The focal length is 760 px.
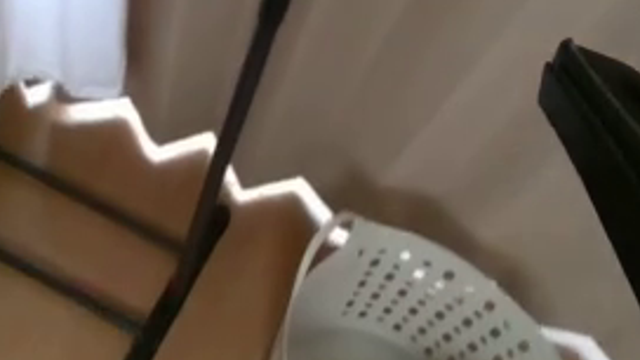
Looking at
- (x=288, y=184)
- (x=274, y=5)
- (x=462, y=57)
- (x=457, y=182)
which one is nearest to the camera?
(x=274, y=5)

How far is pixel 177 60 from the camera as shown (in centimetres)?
120.7

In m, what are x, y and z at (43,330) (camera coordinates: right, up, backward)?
(-0.451, -0.247, -1.229)

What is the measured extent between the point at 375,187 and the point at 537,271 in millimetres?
297

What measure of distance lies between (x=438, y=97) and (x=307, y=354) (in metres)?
0.52

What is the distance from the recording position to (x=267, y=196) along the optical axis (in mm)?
1481

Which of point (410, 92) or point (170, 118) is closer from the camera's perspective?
point (410, 92)

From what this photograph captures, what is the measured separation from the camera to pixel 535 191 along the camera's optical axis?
1.17m

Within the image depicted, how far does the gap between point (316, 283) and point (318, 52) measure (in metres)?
0.34

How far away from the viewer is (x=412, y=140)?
1184mm

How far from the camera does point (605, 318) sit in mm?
1370

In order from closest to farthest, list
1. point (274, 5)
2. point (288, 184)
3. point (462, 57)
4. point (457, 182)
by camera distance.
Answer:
point (274, 5), point (462, 57), point (457, 182), point (288, 184)

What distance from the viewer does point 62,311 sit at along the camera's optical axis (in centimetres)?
125.4

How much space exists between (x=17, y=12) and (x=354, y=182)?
2.142ft

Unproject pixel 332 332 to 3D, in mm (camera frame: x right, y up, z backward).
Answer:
(19, -259, -1351)

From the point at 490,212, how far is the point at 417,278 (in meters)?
0.16

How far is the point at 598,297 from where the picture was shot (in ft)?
4.36

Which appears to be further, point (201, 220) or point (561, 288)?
point (561, 288)

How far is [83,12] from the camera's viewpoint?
98.4cm

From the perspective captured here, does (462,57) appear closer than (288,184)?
Yes

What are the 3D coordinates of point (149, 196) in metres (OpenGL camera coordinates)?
(-0.318, -0.031, -1.410)

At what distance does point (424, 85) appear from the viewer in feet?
3.53

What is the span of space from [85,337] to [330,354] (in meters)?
0.41
